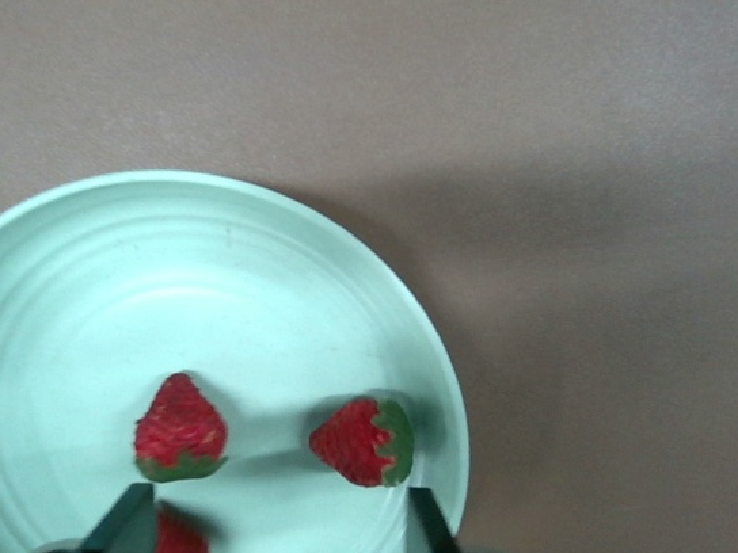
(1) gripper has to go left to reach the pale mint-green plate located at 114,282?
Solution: Yes
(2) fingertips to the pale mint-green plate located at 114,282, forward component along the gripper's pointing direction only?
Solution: Ignoring sideways offset, the pale mint-green plate located at 114,282 is ahead of the fingertips along the approach axis by 2.8 centimetres.
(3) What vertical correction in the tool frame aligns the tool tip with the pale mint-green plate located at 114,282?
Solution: Looking through the wrist camera, the vertical separation between the gripper's forward line and the pale mint-green plate located at 114,282 is 7.5 centimetres up.
